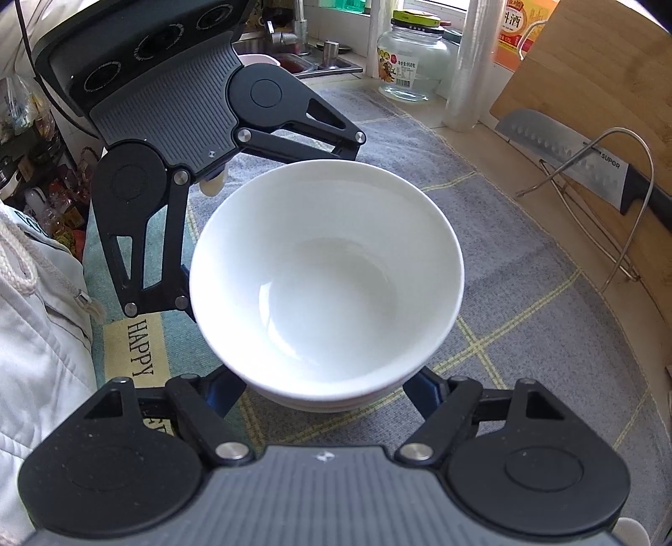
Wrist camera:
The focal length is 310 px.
point (555,230) depth value (m) ... 0.265
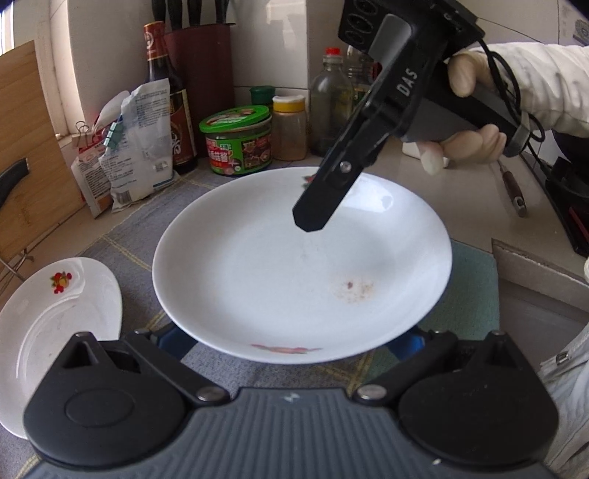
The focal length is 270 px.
point (285,260) depth value (m) ... 0.176
